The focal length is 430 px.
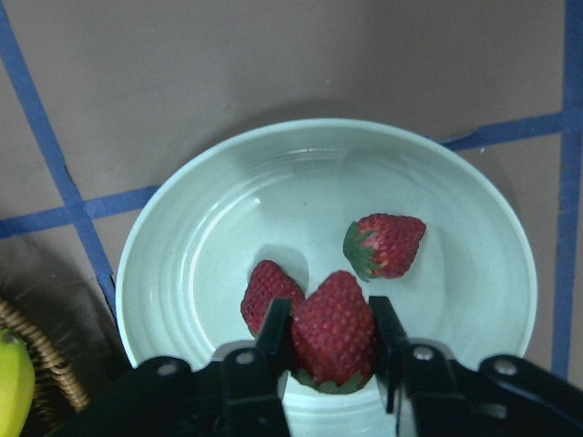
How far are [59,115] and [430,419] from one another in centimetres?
19.3

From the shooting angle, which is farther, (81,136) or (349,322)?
(81,136)

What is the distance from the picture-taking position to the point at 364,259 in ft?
0.613

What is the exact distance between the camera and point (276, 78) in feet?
0.603

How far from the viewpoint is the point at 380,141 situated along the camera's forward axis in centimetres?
17.4

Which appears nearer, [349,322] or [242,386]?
[242,386]

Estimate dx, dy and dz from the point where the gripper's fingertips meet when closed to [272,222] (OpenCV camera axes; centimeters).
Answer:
(-2.4, -3.6, 4.4)

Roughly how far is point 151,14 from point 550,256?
0.218 metres

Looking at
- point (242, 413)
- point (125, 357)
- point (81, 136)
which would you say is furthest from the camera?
point (125, 357)

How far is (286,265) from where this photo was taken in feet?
0.694

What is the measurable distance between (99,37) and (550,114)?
19.8 centimetres

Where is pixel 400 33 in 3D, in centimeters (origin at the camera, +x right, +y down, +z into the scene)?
(4.2, -7.6, 17.7)

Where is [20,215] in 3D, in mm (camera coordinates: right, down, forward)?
(-138, -1, 210)

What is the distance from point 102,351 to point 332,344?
17.0 cm

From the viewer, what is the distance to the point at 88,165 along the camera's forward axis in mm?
200

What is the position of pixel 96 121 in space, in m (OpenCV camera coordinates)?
(-0.092, -0.043, 0.192)

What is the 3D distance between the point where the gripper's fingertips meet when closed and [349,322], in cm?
2.6

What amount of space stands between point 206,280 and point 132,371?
4.35 inches

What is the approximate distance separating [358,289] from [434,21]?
0.114m

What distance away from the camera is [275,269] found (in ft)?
0.671

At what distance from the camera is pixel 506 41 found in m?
0.177

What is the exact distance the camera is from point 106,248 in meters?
0.217

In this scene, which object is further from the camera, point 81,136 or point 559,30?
point 81,136

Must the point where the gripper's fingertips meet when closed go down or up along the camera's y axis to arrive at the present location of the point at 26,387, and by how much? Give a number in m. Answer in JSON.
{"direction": "down", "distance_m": 0.036}

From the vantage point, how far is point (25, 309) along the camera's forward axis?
0.227 metres

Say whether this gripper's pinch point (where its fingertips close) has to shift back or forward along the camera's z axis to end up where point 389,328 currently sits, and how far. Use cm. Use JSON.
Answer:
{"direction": "back", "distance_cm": 3.1}

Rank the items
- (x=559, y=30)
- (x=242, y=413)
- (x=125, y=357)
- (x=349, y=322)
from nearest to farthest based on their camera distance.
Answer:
(x=242, y=413) → (x=349, y=322) → (x=559, y=30) → (x=125, y=357)
